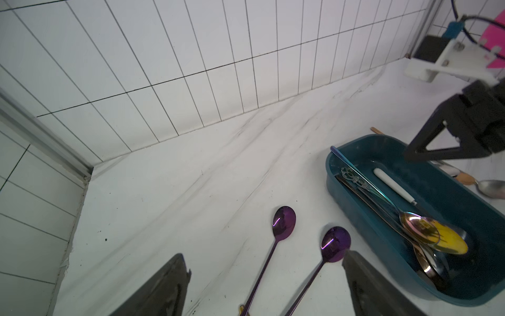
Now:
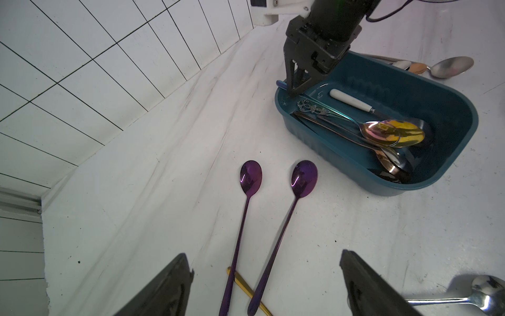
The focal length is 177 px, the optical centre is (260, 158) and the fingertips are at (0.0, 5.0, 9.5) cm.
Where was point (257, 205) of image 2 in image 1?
[283, 252]
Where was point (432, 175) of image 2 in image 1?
[472, 297]
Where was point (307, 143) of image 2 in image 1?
[345, 210]
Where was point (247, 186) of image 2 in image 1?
[279, 230]
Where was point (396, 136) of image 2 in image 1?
[436, 237]
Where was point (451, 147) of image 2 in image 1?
[496, 273]
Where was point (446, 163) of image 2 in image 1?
[491, 292]
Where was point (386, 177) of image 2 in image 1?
[422, 276]
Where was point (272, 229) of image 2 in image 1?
[293, 284]
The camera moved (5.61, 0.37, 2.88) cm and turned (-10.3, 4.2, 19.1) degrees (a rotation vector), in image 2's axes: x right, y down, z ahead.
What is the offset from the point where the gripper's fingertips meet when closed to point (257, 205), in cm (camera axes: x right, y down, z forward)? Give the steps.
Same point in image 1: (283, 252)
Lens distortion: small, but non-square pixels can throw off triangulation
Depth by eye ≈ 28.0 cm
Right of the camera ≈ -0.4 cm
Down from the camera ≈ 6.9 cm
From the fingertips = (right, down, depth) - fingertips = (-0.4, 6.9, 28.0) - (0.0, 5.0, 9.5) = (-0.4, 1.9, 18.5) cm
If I closed now, would that point be between the fingertips? no
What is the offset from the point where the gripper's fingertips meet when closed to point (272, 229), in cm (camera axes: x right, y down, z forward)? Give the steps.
Same point in image 1: (293, 284)
Lens distortion: small, but non-square pixels can throw off triangulation
Depth by eye ≈ 25.9 cm
Right of the camera ≈ 1.8 cm
Down from the camera ≈ 9.8 cm
From the fingertips = (right, down, depth) - fingertips = (1.8, 9.8, 25.9) - (0.0, 5.0, 9.5) = (1.8, 4.8, 16.4) cm
If I closed now, would that point be between the fingertips? no
